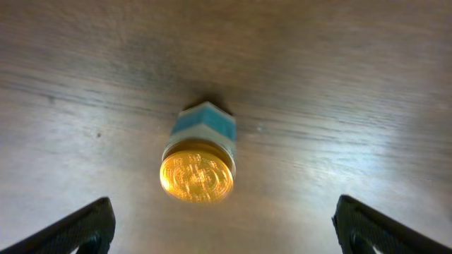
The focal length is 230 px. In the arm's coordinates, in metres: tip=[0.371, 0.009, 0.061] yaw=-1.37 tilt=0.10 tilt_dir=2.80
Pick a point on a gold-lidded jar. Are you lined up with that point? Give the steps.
Gold-lidded jar: pixel (198, 165)
Where the gripper would land: (227, 174)
Offset right in the picture ≈ -0.014 m
Offset up in the picture ≈ 0.005 m
Picture right, in the arm's axes = (cos(yaw), sin(yaw)) = (cos(-1.37), sin(-1.37)) = (0.199, -0.980)
Picture up, in the arm's axes = (-sin(yaw), cos(yaw)) = (0.980, 0.199)
Move = offset right × picture right + offset up × picture up = -0.014 × (0.199, -0.980) + 0.005 × (0.980, 0.199) = (0.002, 0.015) m
Goal = tip + move = (0.371, 0.009) + (0.002, 0.015) = (0.373, 0.024) m
Length of the move = √(0.002² + 0.015²) = 0.015 m
Lined up (within 0.02 m)? 0.015 < 0.02, so yes
